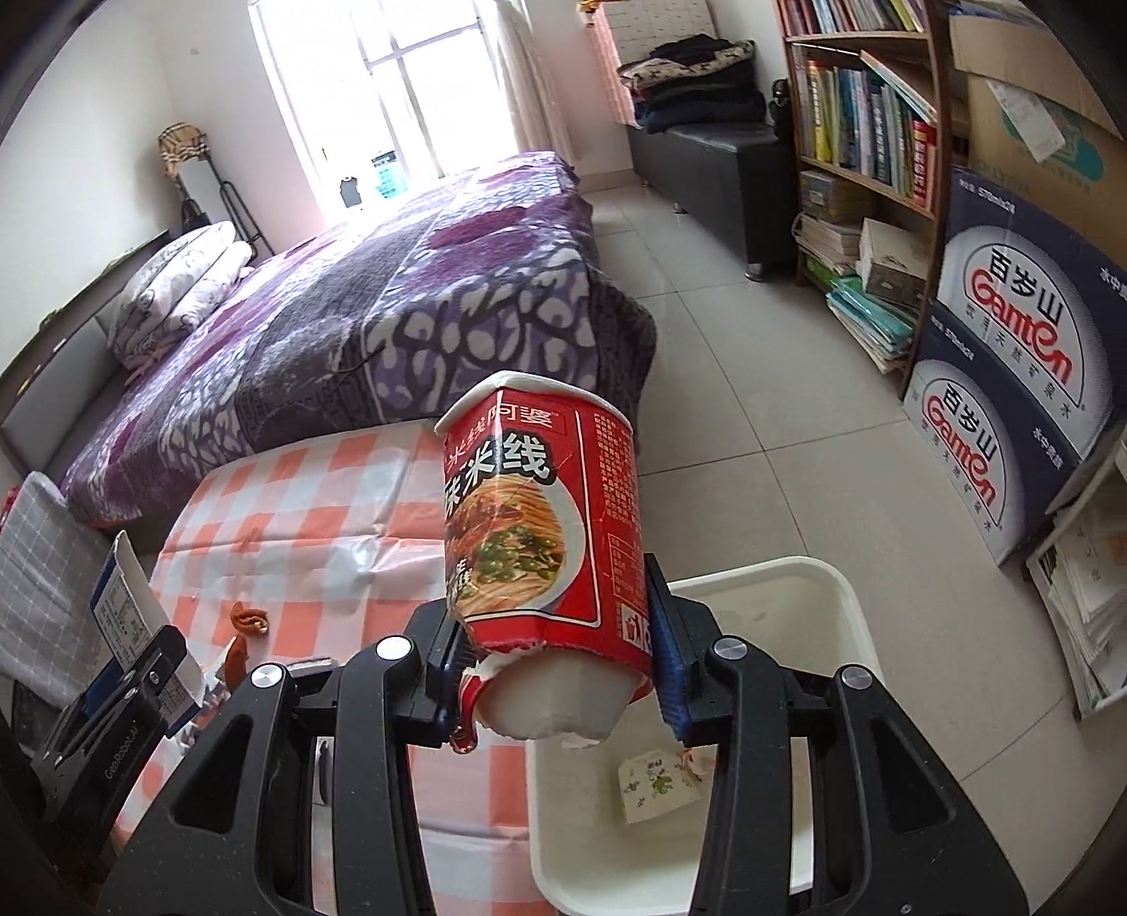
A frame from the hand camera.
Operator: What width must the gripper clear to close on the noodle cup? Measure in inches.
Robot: 1.8
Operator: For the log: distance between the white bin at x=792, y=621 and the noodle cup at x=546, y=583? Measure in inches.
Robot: 11.9
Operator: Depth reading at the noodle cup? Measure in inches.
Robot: 3.3
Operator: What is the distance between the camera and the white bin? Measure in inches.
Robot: 11.7
